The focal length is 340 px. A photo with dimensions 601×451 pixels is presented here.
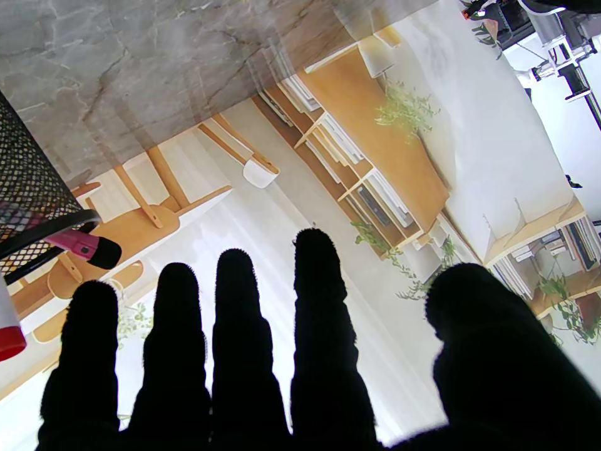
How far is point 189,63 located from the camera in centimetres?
30.2

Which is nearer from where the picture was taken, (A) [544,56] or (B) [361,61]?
(B) [361,61]

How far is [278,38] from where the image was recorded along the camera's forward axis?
0.39m

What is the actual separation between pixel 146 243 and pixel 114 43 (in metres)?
0.27

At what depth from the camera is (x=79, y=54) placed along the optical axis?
0.631 ft

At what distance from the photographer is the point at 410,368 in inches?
20.49

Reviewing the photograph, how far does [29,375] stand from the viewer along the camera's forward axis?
13.71 inches

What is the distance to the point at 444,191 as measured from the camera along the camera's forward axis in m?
0.70

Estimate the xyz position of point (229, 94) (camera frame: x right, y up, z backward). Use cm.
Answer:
(-10.0, 18.3, -46.8)

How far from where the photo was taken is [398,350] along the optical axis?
0.52 m

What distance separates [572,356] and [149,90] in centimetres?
98.5

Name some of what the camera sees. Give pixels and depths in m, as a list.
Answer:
- red cap [2,345]: 0.102 m
- pink marker [84,245]: 0.169 m

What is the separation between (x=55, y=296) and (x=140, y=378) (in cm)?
14.2

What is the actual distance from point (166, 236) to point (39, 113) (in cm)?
23.5

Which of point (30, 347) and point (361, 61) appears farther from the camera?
point (361, 61)

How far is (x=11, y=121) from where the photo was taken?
0.475 ft

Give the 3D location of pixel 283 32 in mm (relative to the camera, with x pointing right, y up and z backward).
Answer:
(-20, 216, -386)

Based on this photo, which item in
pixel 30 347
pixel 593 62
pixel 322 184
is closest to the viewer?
pixel 30 347
